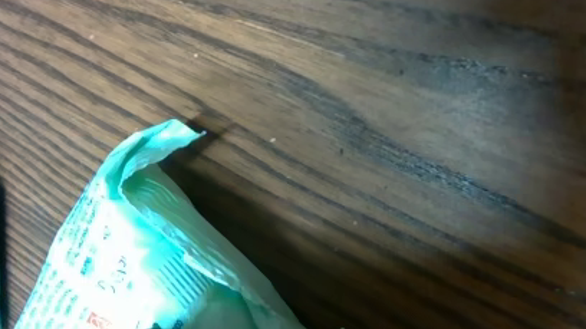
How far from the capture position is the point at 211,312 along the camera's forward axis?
8.1 centimetres

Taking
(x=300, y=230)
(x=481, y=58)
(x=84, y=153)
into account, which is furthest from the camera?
(x=84, y=153)

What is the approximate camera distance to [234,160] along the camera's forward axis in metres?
0.102

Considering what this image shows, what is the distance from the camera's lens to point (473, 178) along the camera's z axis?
8.1cm

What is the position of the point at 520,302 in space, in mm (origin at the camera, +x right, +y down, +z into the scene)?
(39, 24, 81)

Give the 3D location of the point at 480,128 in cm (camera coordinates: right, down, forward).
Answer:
(3.1, -0.6, 7.9)

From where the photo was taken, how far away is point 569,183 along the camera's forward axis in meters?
0.074

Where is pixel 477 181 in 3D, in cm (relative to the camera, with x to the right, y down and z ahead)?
(3.1, 0.3, 8.0)

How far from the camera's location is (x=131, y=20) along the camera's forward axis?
0.109m

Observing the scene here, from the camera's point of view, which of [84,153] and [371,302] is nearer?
[371,302]

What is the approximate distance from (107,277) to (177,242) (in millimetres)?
19

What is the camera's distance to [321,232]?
0.314ft

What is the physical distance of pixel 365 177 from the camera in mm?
89

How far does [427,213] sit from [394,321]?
0.024 metres

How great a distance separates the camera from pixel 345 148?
0.296 feet

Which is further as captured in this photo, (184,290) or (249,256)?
(249,256)

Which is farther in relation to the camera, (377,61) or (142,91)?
(142,91)

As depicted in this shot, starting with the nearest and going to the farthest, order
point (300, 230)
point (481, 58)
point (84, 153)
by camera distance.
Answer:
point (481, 58) < point (300, 230) < point (84, 153)

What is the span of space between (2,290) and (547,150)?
0.569 ft

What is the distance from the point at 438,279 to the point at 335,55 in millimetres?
46

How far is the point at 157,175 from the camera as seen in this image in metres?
0.096

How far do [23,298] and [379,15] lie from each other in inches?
5.81
